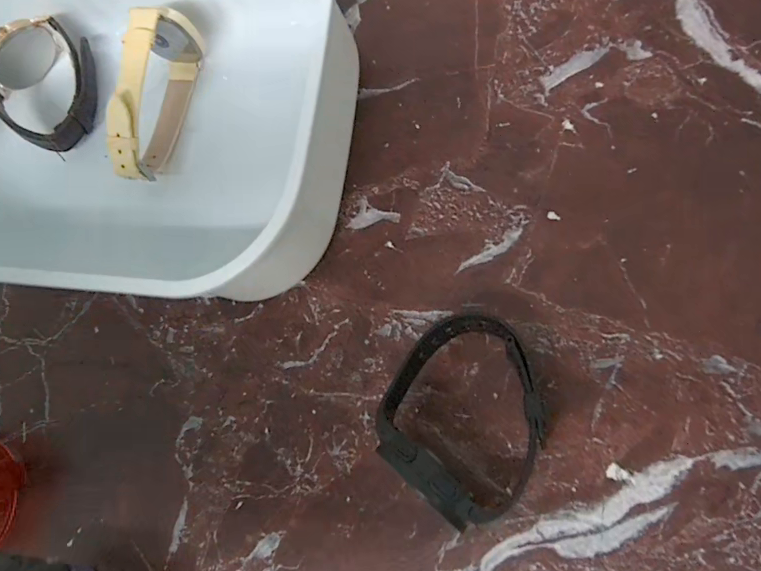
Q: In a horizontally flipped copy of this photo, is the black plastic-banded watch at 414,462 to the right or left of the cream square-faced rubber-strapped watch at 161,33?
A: left
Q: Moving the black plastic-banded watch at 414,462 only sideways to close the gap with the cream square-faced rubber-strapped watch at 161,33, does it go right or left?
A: left
